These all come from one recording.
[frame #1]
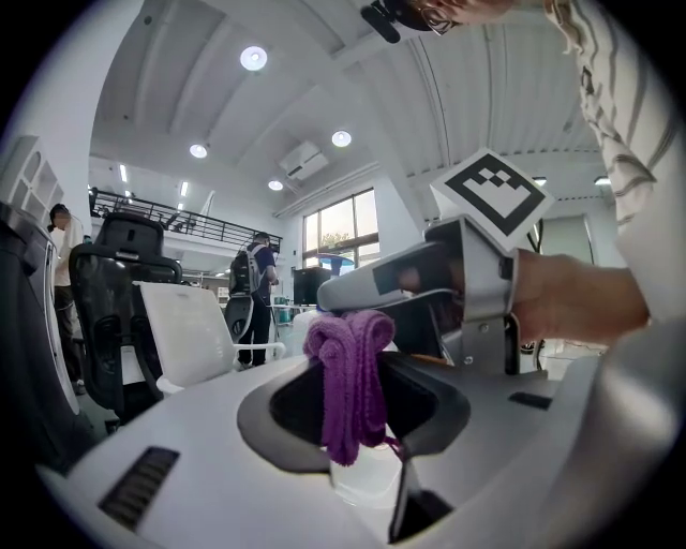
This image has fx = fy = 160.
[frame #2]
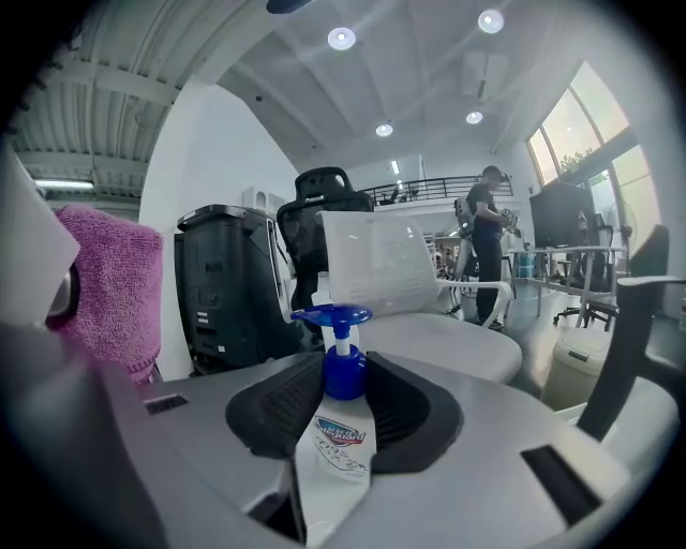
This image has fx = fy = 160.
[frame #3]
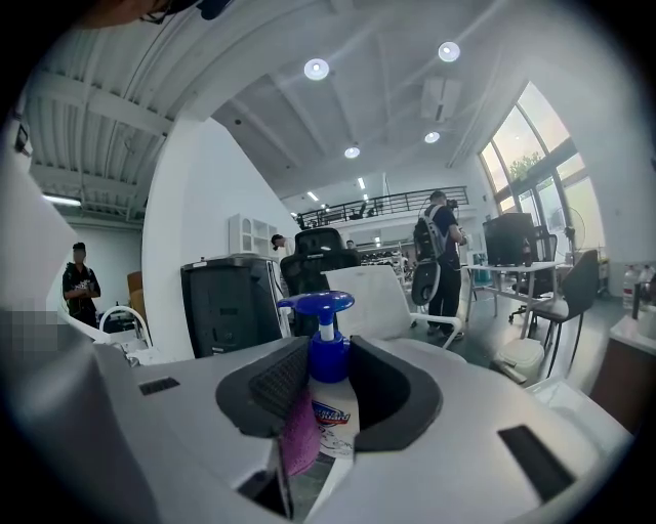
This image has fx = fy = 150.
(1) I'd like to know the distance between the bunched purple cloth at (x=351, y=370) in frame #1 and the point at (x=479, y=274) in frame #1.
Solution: ~0.09 metres
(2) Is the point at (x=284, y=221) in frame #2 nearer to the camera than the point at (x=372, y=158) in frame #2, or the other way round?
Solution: The point at (x=284, y=221) in frame #2
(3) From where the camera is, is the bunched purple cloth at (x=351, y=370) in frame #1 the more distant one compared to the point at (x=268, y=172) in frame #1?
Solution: No
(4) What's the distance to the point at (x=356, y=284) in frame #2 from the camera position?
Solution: ~0.55 metres
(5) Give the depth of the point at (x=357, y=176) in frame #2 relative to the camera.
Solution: ~5.42 metres
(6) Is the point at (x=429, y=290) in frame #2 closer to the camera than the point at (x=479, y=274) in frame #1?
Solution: No
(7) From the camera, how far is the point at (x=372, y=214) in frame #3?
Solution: ~5.66 metres
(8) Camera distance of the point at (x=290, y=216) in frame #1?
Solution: ~6.53 metres
